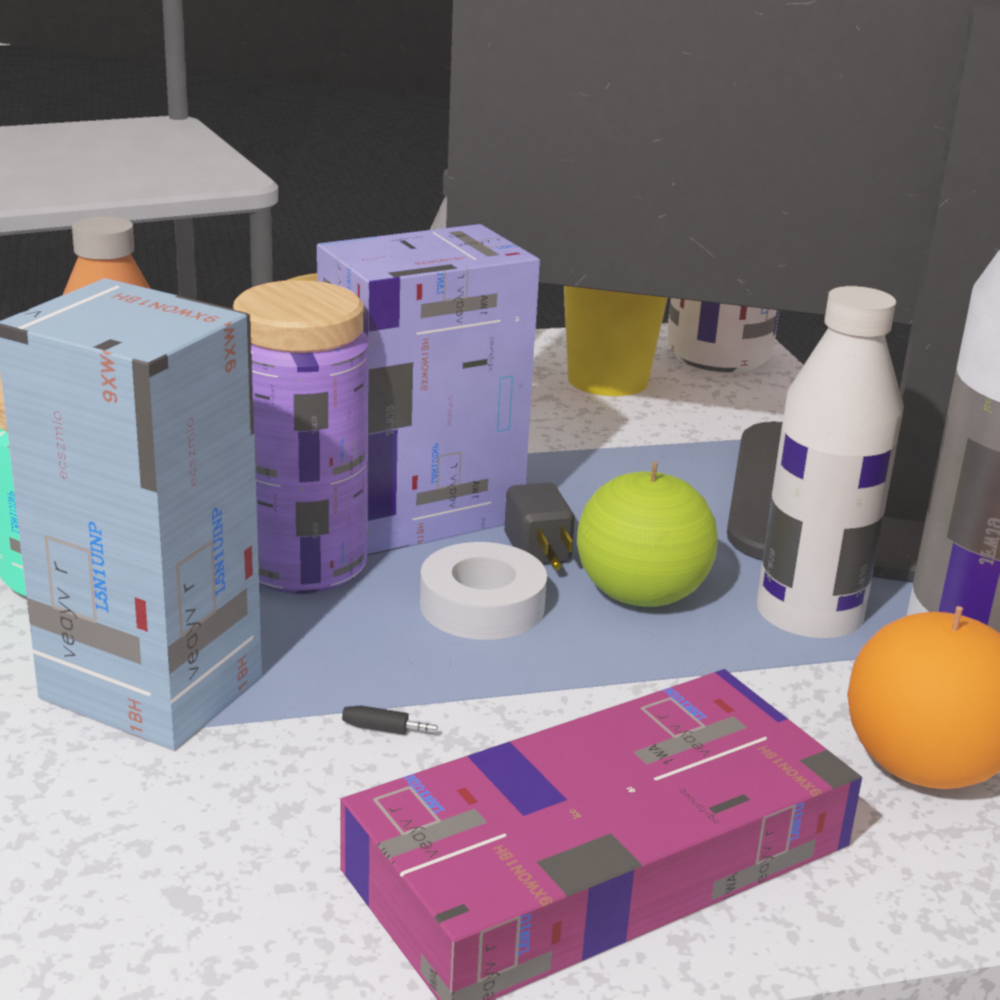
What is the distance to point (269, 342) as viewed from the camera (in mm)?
686

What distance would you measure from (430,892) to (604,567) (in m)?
0.25

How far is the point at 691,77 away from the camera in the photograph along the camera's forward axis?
2.540 ft

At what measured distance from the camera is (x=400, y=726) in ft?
2.12

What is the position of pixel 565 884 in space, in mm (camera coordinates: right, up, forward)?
(23, -133, 521)

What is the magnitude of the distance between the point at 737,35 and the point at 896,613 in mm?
304

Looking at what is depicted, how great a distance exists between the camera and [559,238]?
2.714 feet

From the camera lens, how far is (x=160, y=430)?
568mm

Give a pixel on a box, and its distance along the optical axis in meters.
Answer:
[591, 833], 0.545 meters

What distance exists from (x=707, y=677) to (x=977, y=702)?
11.0 cm

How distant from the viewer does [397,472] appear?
77.3 centimetres

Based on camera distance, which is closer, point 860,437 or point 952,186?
point 860,437

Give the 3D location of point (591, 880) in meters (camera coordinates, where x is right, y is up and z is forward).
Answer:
(0.032, -0.133, 0.523)

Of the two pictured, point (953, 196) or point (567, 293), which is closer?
point (953, 196)

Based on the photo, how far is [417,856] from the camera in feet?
1.74

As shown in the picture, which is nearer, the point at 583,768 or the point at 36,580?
the point at 583,768

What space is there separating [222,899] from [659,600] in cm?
27.2

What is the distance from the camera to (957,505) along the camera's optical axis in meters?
0.66
